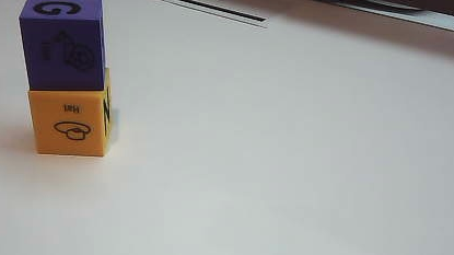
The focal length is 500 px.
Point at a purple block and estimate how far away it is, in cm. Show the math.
Position in the image: (61, 26)
Endpoints: (22, 43), (103, 40)
Apparent size = √((103 − 22)² + (43 − 40)²) = 81 px
Physical size ≈ 5.2 cm
Depth = focal length × physical size / apparent size = 500 × 5.2 / 81 = 32.1 cm
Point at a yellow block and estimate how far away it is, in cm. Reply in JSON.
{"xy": [70, 119], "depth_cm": 35.8}
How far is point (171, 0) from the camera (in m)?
0.699
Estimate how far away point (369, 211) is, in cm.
33.9
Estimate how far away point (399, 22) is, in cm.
67.5
